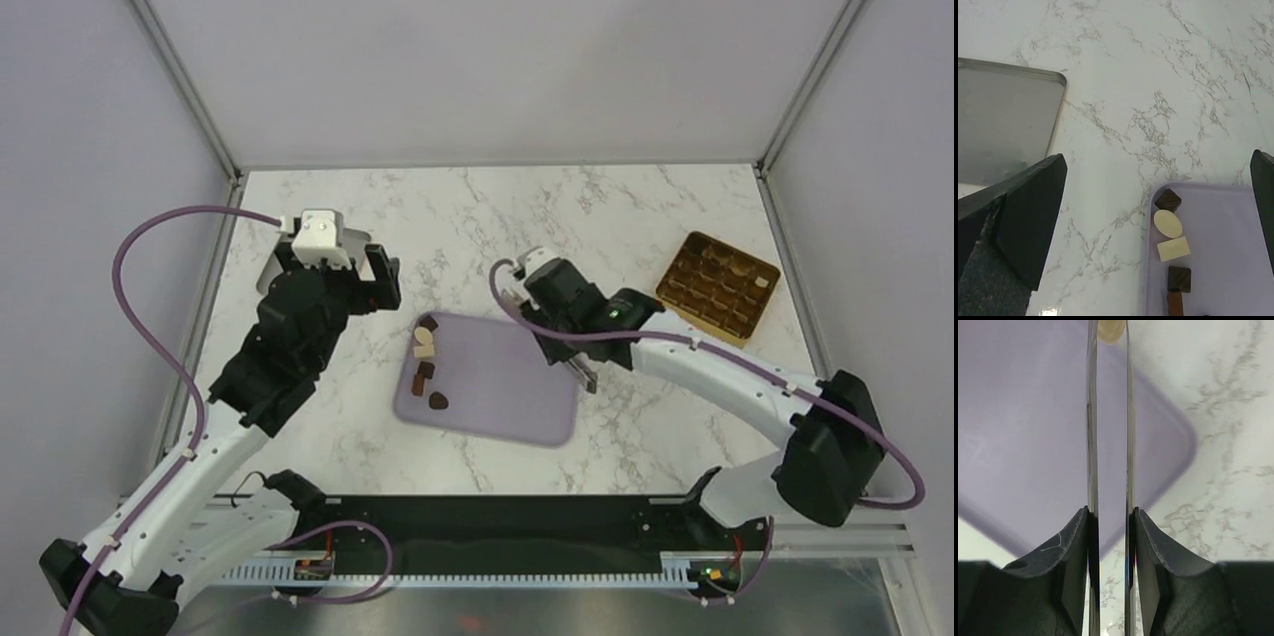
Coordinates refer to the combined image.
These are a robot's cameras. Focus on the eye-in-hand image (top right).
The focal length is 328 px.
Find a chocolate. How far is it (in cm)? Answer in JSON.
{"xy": [1174, 248], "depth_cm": 38.3}
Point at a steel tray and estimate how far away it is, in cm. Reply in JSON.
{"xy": [977, 120], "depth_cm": 45.2}
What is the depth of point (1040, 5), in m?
0.573
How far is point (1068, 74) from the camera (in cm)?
50.9
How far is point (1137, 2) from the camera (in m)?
0.608
